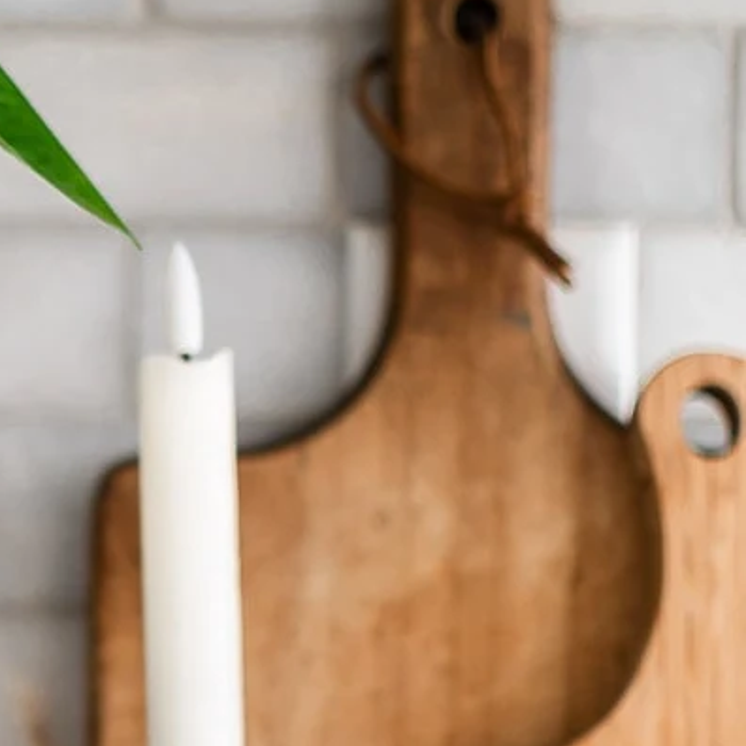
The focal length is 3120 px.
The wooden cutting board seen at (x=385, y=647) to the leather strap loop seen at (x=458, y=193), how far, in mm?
122
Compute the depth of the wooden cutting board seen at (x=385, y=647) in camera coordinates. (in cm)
83.8
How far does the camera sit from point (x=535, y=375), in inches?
33.0
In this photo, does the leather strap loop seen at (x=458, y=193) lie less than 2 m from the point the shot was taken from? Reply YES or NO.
YES
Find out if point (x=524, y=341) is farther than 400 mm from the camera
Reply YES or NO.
YES
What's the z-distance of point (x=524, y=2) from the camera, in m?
0.831
